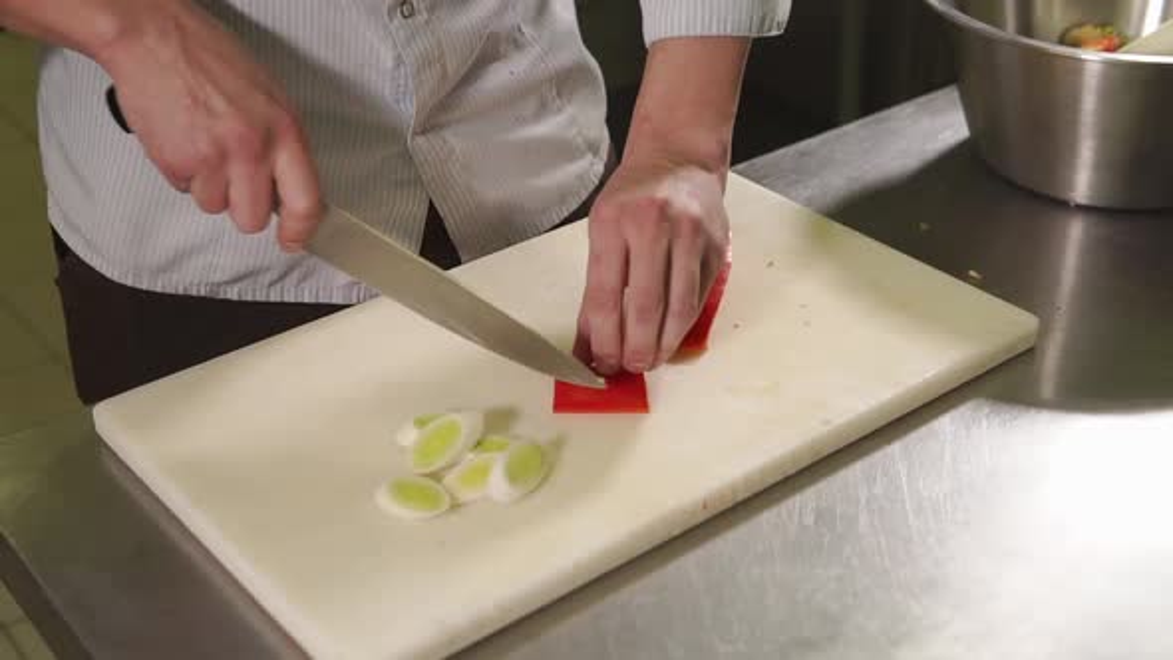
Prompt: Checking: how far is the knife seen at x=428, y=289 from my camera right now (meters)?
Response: Approximately 1.308 m

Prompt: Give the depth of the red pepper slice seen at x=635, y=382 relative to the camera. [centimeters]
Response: Approximately 133.9 cm

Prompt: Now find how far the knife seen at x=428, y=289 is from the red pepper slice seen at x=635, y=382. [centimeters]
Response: Approximately 13.6 cm

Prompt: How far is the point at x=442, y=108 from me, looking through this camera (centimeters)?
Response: Approximately 147.2 cm

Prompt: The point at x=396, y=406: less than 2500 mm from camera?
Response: Yes

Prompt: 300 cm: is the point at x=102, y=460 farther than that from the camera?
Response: No

